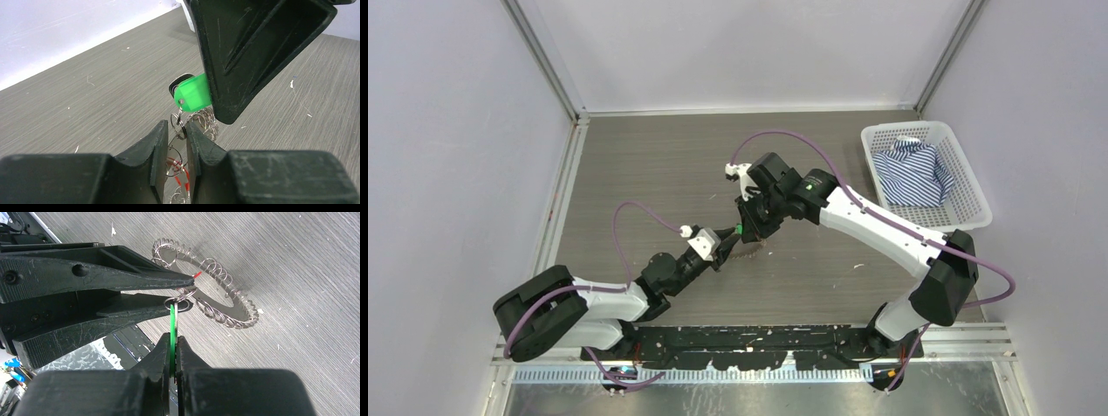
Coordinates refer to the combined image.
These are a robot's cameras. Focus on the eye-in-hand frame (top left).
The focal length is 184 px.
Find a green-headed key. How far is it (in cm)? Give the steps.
Position in the image: (192, 94)
Opposite edges: (186, 79), (198, 110)
Size in the image = sqrt((198 - 186)^2 + (110 - 79)^2) = 33 px
Physical size ≈ 2.3 cm
Distance = focal length * physical size / size in the image = 184 * 2.3 / 33 = 12.8 cm
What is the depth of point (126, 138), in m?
0.327
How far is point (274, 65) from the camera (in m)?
0.102
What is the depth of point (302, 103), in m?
0.352
